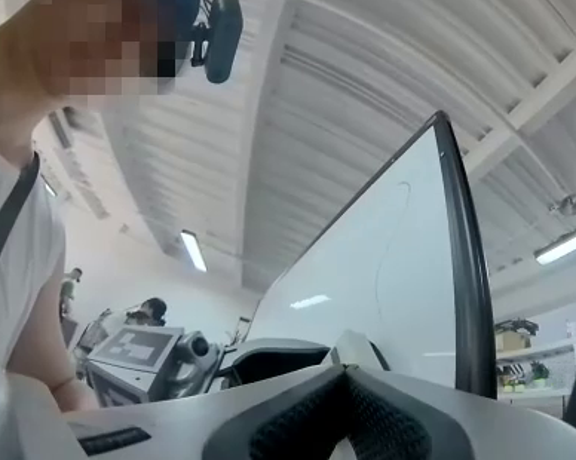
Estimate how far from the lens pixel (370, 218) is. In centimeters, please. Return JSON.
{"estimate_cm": 38.7}
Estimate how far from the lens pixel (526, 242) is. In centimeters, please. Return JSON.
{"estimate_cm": 163.2}
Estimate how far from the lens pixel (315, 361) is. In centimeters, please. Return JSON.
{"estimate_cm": 19.5}
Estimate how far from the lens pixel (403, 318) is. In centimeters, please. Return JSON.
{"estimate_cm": 18.4}
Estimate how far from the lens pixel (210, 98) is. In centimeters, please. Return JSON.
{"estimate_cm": 188.7}
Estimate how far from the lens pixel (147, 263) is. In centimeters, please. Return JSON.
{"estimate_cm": 433.1}
